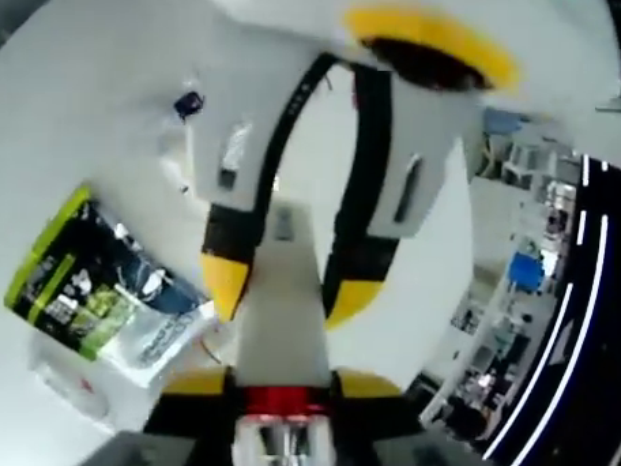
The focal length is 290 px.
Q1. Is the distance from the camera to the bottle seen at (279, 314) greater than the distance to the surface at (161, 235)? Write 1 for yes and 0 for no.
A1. 0

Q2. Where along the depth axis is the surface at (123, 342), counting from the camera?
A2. About 19.1 cm

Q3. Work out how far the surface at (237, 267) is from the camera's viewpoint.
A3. About 10.9 cm

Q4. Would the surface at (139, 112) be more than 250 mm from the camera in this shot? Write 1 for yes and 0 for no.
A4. 0

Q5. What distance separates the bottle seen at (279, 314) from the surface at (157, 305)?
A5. About 14.7 cm

